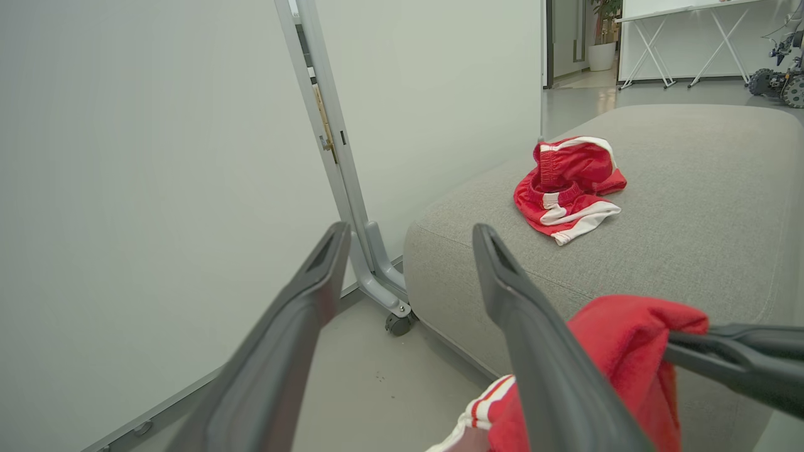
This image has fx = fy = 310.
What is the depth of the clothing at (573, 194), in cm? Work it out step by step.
Real span ≈ 15.0 cm
Edges: (546, 142), (592, 230)
Span in the image = sqrt((592 - 546)^2 + (230 - 142)^2) = 99 px
Distance from the camera = focal length * real span / span in the image = 310 * 15.0 / 99 = 47.0 cm
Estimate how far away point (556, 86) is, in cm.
389.4
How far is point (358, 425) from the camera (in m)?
0.60
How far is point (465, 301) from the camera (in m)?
0.51
